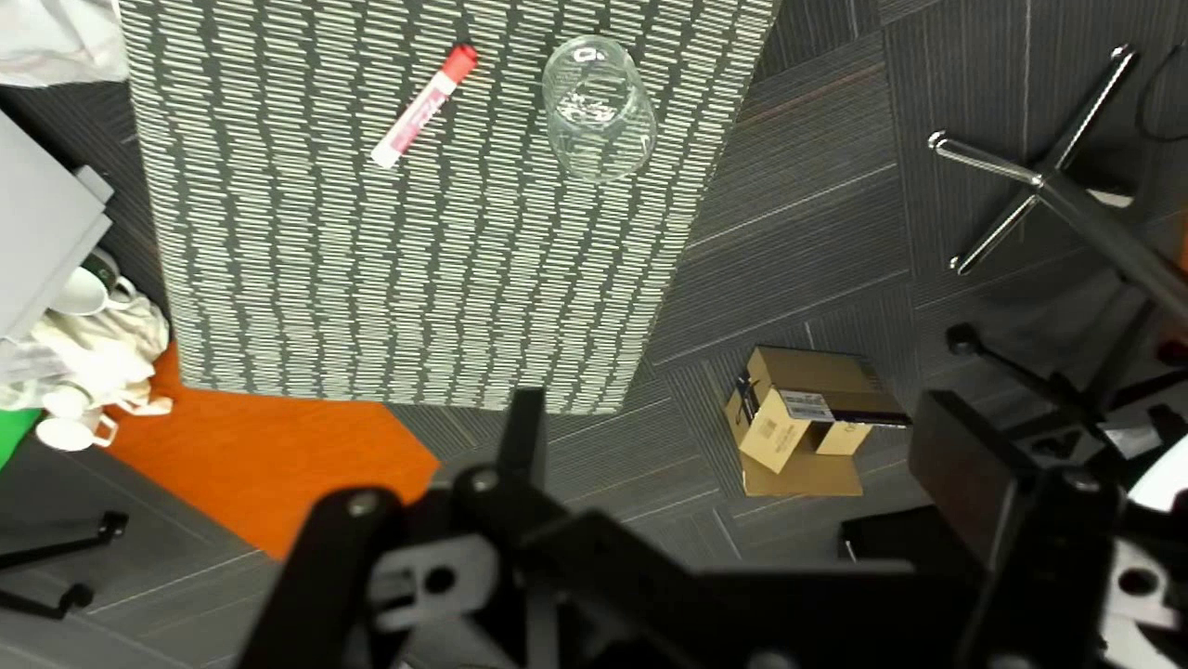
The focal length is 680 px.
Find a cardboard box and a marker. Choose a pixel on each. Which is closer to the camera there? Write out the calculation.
Cardboard box: at (780, 431), depth: about 153.8 cm
Marker: at (422, 111), depth: about 53.6 cm
Compare the depths: 53.6 < 153.8
Closer to the camera: marker
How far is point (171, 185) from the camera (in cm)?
56.0
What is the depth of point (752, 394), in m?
1.616
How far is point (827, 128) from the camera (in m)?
1.259
